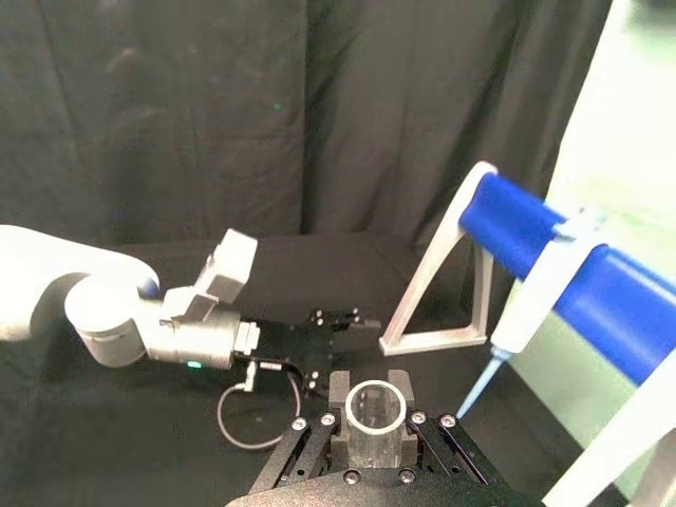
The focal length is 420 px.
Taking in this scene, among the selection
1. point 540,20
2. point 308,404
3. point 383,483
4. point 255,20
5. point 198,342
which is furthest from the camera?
point 540,20

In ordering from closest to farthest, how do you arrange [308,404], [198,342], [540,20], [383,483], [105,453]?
[383,483]
[198,342]
[105,453]
[308,404]
[540,20]

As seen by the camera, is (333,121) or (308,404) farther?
(333,121)

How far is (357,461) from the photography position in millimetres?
158

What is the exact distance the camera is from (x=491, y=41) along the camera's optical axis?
712 mm

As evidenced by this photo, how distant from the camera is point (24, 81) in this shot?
1.976 ft

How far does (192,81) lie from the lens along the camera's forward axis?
65.1cm

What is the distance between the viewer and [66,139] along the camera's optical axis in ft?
2.162

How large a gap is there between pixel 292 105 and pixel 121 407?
513 millimetres

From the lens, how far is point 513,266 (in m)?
0.408

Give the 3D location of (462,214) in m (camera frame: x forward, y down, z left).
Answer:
(0.495, -0.047, -0.149)

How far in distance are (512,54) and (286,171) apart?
1.469 feet

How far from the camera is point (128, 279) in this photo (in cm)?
39.4

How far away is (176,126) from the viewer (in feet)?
2.239

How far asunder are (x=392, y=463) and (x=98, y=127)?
703mm

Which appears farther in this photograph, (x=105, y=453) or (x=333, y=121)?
(x=333, y=121)

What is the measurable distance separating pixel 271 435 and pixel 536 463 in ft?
0.973

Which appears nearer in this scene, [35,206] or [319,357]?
[319,357]

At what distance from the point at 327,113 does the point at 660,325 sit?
0.595 m

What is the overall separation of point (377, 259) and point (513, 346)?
0.445 m

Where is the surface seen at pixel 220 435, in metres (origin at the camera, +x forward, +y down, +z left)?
(0.447, 0.196, 0.126)

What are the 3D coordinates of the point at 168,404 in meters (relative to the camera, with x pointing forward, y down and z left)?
(0.473, 0.171, 0.193)

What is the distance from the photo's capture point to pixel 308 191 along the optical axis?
0.815 m
